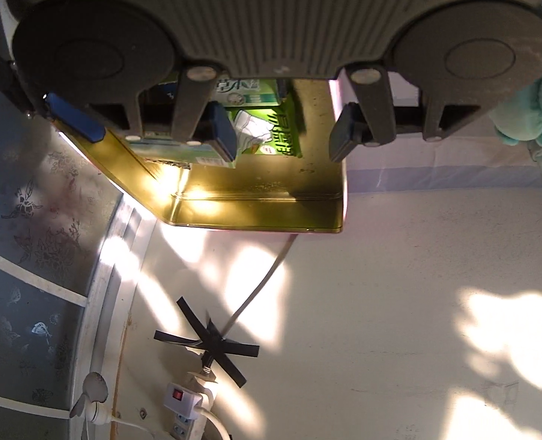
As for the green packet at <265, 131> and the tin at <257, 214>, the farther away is the tin.
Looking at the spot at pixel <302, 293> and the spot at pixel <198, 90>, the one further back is the spot at pixel <302, 293>.
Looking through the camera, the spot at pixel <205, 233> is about 537 mm away.
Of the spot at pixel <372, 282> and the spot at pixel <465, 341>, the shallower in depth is the spot at pixel <465, 341>.
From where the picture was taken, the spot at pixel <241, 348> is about 392 mm away.
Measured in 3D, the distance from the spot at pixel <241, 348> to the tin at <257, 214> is 213 mm.
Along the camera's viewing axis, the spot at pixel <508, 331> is 232 mm out.
